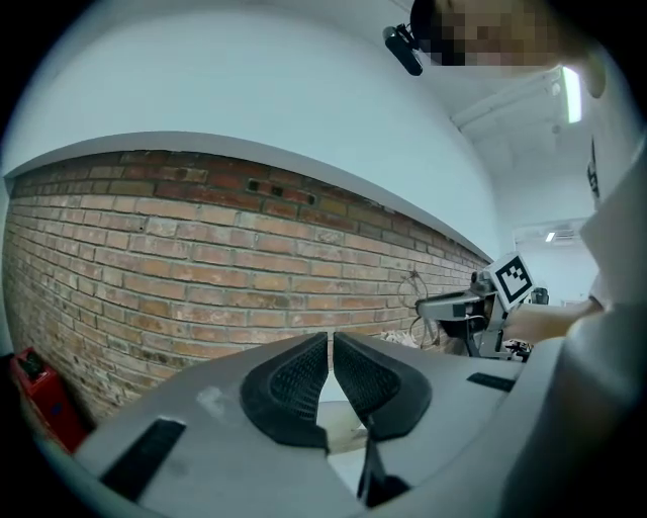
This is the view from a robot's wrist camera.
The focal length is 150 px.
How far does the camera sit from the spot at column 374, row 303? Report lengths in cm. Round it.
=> I'd estimate 60 cm.
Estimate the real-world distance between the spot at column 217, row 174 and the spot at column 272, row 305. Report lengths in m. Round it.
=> Best guess: 0.44 m.
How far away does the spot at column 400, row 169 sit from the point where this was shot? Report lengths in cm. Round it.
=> Roughly 50 cm from the viewpoint.
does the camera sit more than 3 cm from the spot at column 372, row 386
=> yep
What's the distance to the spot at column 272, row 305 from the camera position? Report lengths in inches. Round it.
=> Approximately 17 in.
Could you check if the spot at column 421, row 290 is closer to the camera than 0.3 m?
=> nope
